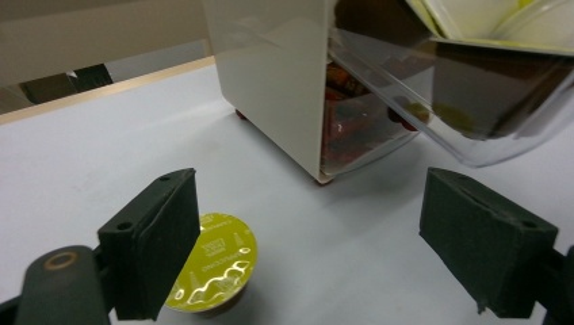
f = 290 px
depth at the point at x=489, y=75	9 centimeters
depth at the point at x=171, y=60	218 centimeters
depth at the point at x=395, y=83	13 centimeters
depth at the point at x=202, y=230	15 centimeters
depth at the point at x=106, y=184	24 centimeters
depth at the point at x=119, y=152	27 centimeters
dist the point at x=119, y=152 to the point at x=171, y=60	216 centimeters
